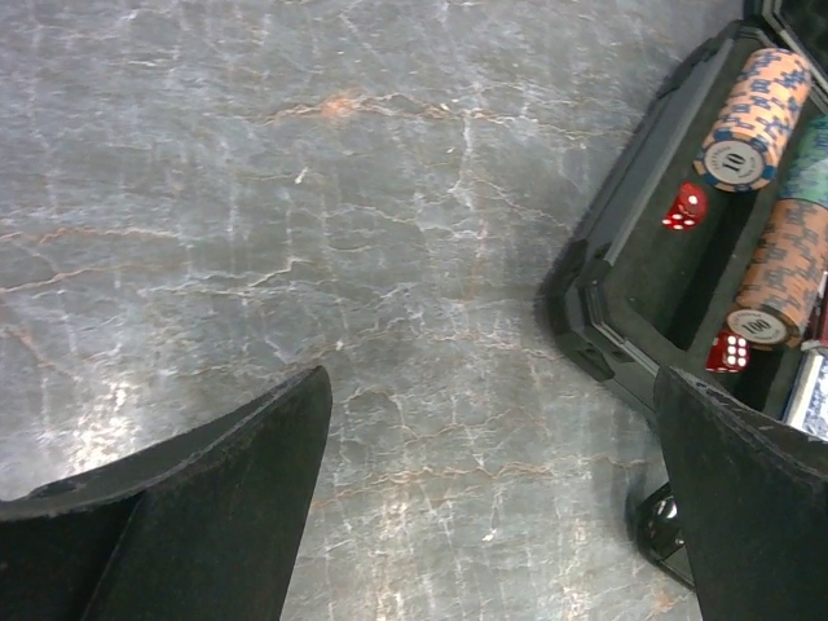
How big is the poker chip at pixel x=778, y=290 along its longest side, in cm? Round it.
8 centimetres
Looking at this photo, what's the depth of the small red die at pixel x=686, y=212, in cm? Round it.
27 centimetres
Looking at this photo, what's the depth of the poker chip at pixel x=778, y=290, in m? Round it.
0.26 metres
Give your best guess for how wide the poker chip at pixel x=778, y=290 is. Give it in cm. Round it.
3 centimetres
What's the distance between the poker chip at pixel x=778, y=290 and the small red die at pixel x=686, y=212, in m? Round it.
0.06 metres
